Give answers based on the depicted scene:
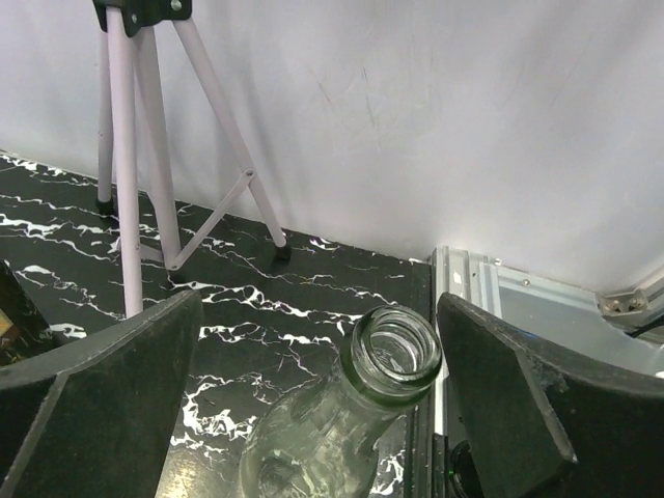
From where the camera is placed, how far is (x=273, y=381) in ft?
1.354

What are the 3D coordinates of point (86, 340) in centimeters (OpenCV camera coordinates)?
(-5.6, 2.1, 9.5)

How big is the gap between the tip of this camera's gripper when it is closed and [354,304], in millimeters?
346

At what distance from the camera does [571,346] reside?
20.29 inches

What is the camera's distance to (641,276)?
1.784ft

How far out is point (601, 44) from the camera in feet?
1.101

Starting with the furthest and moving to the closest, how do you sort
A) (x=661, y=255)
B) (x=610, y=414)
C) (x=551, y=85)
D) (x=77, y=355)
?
(x=661, y=255) → (x=551, y=85) → (x=77, y=355) → (x=610, y=414)

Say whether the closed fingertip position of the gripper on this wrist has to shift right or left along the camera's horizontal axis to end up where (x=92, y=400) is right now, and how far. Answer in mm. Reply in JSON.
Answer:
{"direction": "left", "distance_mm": 44}

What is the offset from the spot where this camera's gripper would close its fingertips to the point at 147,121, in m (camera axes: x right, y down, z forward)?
(-0.129, -0.115, 0.150)

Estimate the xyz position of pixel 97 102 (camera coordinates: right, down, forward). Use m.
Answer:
(-0.267, -0.176, 0.472)

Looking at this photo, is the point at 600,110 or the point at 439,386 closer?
the point at 600,110

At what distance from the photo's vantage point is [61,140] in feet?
1.727

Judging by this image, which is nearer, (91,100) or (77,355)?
(77,355)

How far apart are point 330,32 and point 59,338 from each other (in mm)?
390

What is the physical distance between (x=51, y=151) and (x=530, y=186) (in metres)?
0.608

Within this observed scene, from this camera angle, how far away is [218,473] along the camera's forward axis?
353mm

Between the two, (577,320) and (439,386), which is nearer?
(439,386)

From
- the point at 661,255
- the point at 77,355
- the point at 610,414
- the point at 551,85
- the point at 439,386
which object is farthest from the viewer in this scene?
the point at 661,255

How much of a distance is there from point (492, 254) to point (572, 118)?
0.729ft

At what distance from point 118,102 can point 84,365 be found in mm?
222

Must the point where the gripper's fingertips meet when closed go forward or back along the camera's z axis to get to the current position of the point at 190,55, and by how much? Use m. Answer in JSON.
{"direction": "forward", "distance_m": 0.140}

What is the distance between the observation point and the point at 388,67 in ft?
1.246

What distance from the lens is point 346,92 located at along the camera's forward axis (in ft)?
1.330

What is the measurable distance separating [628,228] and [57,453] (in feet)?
1.938

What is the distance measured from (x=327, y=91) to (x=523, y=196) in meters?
0.261

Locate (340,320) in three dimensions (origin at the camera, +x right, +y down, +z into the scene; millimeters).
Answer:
(19, 79, 474)

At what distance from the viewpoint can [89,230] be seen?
48.0 centimetres
